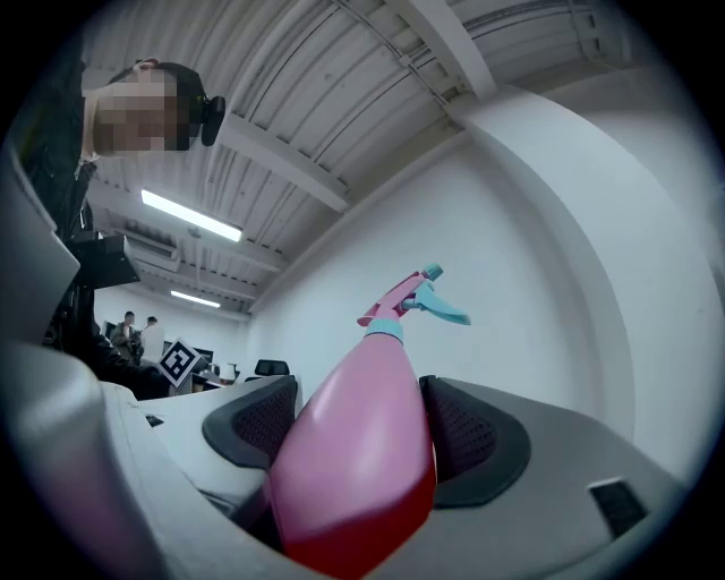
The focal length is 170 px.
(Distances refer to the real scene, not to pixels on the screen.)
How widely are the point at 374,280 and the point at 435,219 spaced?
2.872 feet

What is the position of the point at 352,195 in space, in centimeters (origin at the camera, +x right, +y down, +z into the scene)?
(-8.9, -142.9, 233.7)

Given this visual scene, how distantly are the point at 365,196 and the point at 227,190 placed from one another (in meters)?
2.380

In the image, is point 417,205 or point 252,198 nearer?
point 417,205

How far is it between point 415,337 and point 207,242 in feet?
13.207

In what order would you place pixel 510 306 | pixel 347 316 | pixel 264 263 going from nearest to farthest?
pixel 510 306
pixel 347 316
pixel 264 263

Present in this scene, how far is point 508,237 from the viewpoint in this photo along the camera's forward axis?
1.004m

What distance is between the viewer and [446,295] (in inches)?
49.37

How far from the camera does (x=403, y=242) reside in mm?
1683

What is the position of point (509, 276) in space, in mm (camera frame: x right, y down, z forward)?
(1033, -104, 956)

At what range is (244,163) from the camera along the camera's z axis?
6.270 ft

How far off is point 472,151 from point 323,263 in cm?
248.7

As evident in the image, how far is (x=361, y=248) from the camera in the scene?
6.950 feet

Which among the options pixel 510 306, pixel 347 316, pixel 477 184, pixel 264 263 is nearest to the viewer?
pixel 510 306

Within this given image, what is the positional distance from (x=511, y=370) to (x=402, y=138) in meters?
2.677

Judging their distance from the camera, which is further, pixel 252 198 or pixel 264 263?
pixel 264 263

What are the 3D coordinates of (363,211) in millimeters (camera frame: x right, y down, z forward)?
(58, -1127, 2258)

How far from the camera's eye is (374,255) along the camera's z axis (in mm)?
1931

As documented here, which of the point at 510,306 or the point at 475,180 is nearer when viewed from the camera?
the point at 510,306

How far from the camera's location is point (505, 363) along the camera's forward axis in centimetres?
84.0

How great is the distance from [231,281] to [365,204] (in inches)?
191.22

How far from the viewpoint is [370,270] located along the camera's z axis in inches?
75.11

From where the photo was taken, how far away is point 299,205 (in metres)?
2.683
